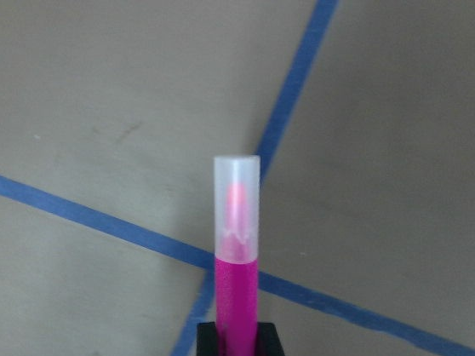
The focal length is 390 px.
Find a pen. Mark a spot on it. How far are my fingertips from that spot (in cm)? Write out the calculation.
Where the fingertips would meet: at (235, 347), depth ~ 16.0 cm
Pen: at (235, 172), depth ~ 13.8 cm
Forward = object depth - fingertip depth = 13.8 - 16.0 = -2.2 cm
Right of the fingertips ~ -0.2 cm
Down from the fingertips ~ -6.9 cm
Distance = sqrt(forward**2 + right**2 + down**2) = sqrt((-2.2)**2 + (-0.2)**2 + (-6.9)**2) = 7.2 cm
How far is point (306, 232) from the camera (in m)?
0.213
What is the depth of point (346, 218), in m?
0.212
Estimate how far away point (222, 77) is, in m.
0.201
